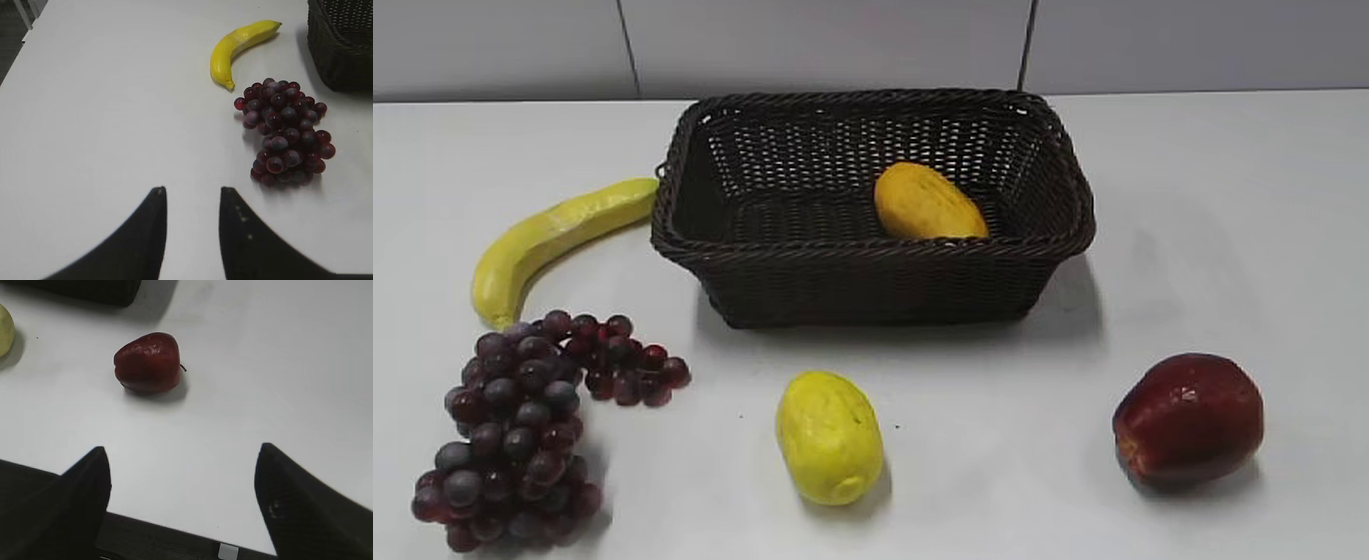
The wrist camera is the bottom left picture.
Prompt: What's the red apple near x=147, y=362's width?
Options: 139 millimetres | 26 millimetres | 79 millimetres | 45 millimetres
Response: 79 millimetres

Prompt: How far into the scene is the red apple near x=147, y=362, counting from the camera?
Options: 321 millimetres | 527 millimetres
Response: 321 millimetres

